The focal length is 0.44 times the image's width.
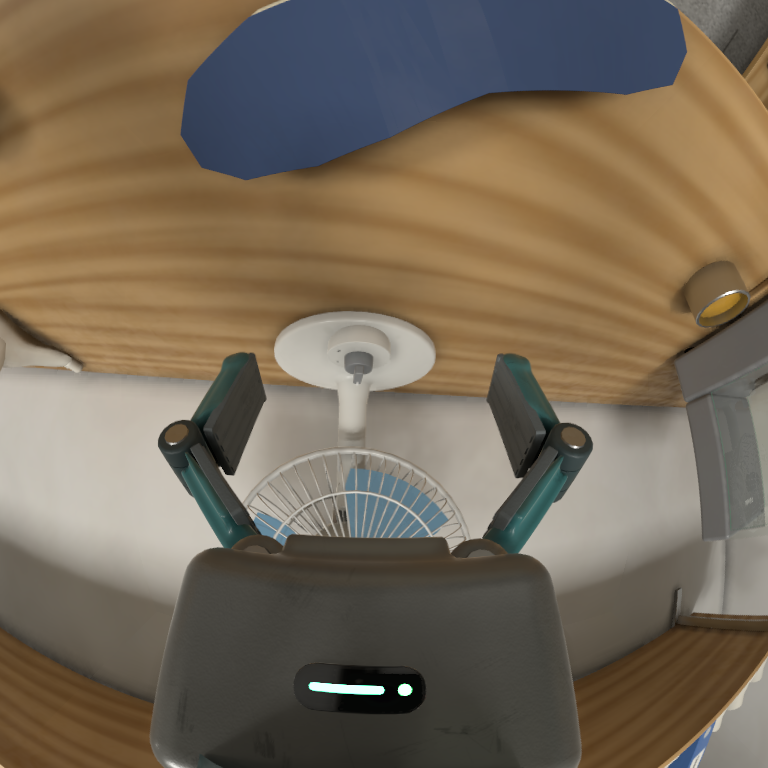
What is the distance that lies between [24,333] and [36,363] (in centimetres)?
5.6

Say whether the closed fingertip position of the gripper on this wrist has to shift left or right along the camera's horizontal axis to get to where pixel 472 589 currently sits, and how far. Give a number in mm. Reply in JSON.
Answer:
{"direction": "right", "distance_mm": 18}

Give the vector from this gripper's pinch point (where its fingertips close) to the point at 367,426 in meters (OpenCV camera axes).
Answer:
(-0.024, 0.074, 0.417)

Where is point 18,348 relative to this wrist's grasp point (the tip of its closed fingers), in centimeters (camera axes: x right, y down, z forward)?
(-56.6, -5.2, 16.2)

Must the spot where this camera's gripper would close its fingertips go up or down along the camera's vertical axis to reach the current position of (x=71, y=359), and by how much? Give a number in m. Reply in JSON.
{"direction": "up", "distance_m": 0.040}

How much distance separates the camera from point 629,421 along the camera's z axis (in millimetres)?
658

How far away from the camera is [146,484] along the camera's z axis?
17.61 inches

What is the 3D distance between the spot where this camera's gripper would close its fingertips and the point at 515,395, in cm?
5.6

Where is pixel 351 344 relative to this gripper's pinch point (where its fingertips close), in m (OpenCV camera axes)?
(-0.030, -0.037, 0.204)

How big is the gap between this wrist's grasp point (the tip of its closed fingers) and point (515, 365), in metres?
0.06

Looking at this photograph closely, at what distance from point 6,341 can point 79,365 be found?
164 millimetres

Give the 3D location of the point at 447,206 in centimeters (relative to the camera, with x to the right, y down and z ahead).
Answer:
(4.6, -12.8, 21.7)

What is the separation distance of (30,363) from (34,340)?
39 mm

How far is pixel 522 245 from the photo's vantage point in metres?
0.25

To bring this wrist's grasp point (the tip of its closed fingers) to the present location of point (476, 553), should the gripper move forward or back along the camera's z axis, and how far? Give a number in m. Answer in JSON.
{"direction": "back", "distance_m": 0.073}

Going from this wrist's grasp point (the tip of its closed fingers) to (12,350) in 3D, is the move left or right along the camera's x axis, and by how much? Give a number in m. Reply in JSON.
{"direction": "left", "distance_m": 0.568}

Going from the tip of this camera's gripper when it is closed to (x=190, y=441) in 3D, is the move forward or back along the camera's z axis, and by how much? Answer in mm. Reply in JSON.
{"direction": "back", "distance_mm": 48}

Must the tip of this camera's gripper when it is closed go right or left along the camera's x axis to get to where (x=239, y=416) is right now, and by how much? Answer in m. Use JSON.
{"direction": "left", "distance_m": 0.049}

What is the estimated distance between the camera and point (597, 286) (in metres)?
0.29

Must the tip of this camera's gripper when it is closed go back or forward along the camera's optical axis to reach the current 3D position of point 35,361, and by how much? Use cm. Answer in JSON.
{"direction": "forward", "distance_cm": 20.3}
